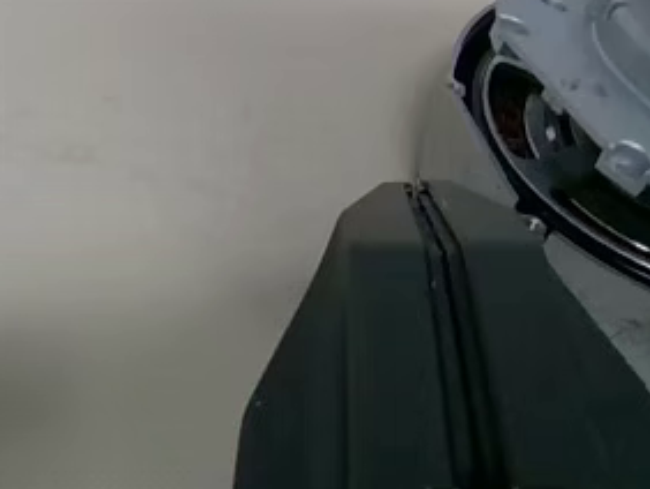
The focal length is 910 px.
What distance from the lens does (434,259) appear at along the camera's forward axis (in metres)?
0.075

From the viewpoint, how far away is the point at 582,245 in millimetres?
146

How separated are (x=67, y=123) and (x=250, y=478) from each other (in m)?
0.131

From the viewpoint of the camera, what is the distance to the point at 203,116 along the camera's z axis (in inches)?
7.47

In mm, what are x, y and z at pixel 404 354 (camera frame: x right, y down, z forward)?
(6, 8, 66)

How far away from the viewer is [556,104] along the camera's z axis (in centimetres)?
15.2

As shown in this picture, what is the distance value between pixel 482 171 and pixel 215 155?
0.057m

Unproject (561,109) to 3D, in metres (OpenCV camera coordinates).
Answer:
(0.040, -0.023, 0.152)

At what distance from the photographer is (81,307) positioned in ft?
0.504

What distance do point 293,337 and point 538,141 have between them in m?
0.096

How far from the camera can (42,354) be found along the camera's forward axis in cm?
14.6

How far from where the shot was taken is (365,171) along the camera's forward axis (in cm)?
19.0

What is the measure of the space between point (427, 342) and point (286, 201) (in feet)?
0.376

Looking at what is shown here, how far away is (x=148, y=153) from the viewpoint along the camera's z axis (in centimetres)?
18.0

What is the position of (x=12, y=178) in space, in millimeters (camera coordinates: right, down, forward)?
(-58, -12, 169)

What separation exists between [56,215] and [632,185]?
100mm

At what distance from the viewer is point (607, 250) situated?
5.69 inches

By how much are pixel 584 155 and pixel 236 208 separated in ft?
0.215
